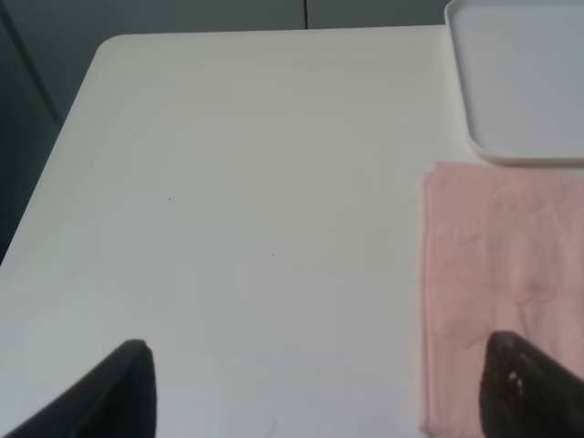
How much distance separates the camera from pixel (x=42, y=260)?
44.8 centimeters

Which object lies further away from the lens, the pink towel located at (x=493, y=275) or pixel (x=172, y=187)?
pixel (x=172, y=187)

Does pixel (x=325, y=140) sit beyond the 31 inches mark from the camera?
no

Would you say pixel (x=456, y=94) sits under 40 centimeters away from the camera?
no

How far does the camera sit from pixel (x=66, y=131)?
54.5 centimeters

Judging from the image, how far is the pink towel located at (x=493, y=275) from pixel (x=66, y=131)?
41.2 centimeters

